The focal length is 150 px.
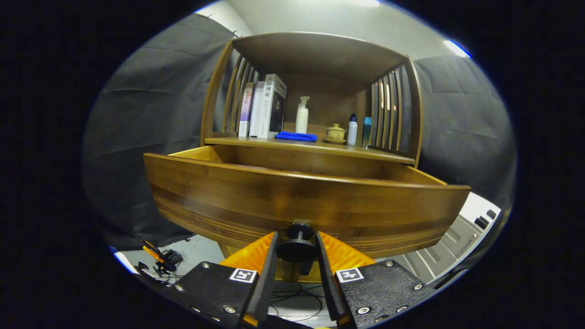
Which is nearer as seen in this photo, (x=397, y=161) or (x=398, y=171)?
(x=397, y=161)

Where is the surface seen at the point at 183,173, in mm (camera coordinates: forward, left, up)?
(152, 145, -4)

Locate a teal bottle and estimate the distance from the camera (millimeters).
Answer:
(367, 131), 533 millimeters

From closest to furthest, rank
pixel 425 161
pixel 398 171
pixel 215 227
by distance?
pixel 215 227 < pixel 398 171 < pixel 425 161

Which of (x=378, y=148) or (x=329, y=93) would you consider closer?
(x=378, y=148)

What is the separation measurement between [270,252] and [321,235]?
54 mm

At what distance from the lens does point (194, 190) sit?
0.513 feet

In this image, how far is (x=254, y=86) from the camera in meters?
0.444

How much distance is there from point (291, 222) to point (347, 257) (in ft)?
0.260

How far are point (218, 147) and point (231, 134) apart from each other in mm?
124

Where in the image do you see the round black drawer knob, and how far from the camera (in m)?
(297, 249), 0.114 m

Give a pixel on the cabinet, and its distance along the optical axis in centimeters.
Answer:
(256, 142), 30.3 centimeters

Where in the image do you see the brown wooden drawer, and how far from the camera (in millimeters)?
[301, 201], 144 millimeters

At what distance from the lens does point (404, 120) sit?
36.95 inches

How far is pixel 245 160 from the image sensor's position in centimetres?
44.7

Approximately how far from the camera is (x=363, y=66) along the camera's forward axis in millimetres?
386

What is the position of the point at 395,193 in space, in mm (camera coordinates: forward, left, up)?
(133, -105, -29)

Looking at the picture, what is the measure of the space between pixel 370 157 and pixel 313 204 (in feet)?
0.745

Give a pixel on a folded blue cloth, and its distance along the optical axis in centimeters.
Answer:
(296, 135), 49.1 centimeters

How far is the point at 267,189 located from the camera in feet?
0.473

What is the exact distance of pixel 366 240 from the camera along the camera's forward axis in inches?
5.98

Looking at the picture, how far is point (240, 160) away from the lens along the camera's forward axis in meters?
0.451

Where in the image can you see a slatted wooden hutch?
(319,50)
